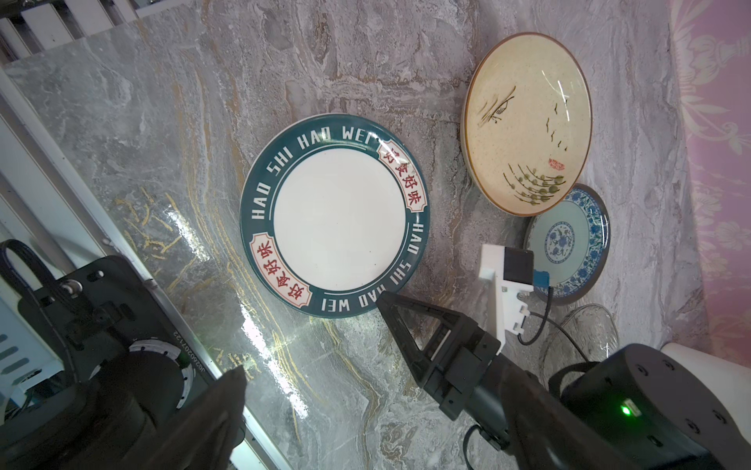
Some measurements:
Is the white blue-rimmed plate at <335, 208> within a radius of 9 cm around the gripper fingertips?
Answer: no
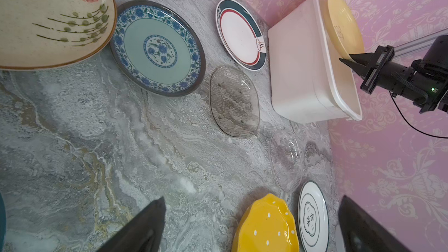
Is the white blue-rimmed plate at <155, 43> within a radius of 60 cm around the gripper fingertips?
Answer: yes
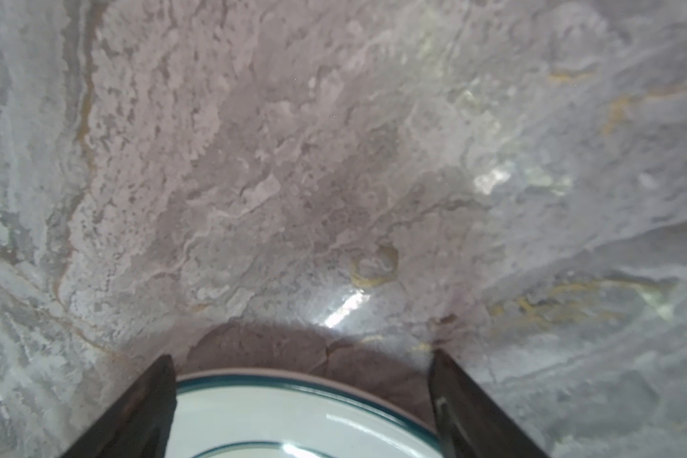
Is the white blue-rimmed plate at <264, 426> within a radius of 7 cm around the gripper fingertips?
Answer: yes
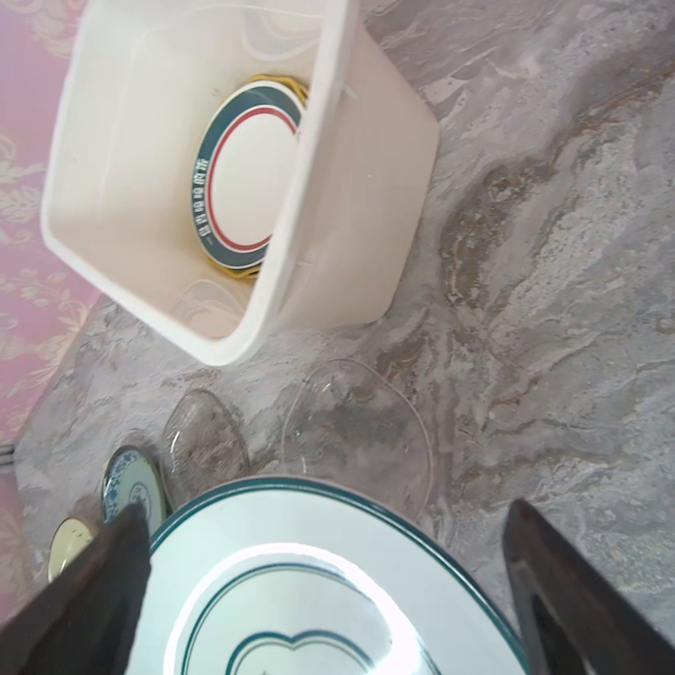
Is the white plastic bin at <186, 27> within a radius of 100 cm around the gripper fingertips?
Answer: yes
